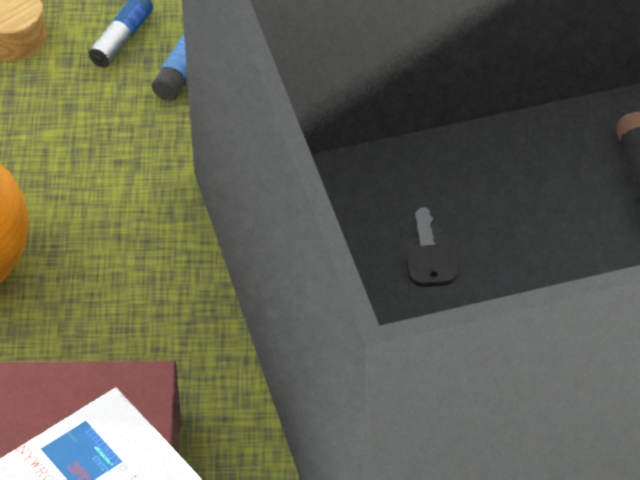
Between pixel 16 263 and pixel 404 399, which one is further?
pixel 16 263

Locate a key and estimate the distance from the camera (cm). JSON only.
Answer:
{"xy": [430, 257], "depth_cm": 107.3}

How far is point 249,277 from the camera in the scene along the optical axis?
1008 millimetres

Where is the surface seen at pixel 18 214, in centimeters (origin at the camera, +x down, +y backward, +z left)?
(-1.3, -103.6, 14.8)

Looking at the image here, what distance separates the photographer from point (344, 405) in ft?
2.738

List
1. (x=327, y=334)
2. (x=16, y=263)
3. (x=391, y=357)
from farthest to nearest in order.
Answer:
(x=16, y=263), (x=327, y=334), (x=391, y=357)

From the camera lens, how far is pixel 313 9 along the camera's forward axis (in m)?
1.046

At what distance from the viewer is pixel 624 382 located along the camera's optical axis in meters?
0.833

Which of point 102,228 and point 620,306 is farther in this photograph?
point 102,228

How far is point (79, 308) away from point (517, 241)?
0.743ft

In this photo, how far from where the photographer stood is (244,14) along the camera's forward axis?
88.0cm

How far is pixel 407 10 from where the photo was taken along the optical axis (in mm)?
1065

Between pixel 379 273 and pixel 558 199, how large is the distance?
0.107 m

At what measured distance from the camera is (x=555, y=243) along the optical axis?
3.554 feet

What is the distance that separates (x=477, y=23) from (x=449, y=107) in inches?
2.34

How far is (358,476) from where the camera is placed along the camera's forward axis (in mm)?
839

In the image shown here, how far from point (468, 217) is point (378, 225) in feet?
0.155

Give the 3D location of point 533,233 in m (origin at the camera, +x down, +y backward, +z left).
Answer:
(-0.003, -1.088, -0.110)
